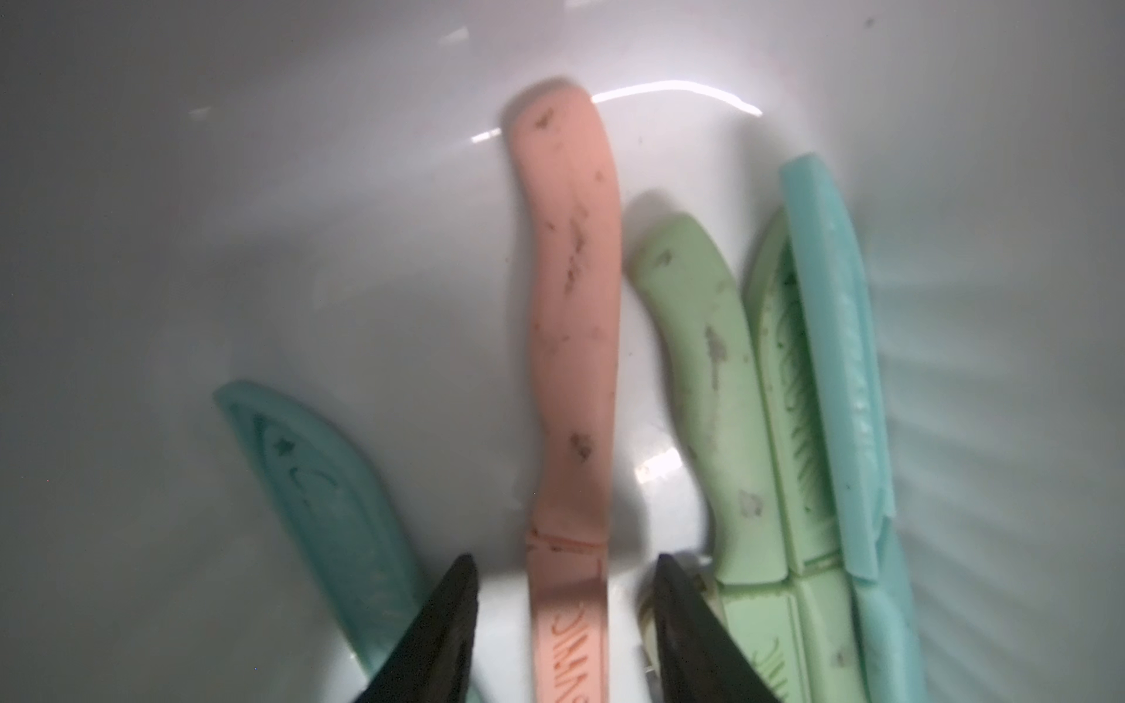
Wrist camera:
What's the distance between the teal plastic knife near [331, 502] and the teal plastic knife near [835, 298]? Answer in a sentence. They're about 10.8 centimetres apart.
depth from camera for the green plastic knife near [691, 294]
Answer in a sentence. The green plastic knife near [691, 294] sits about 8.0 centimetres away.
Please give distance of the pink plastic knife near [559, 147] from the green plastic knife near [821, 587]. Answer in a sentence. That's roughly 11.6 centimetres.
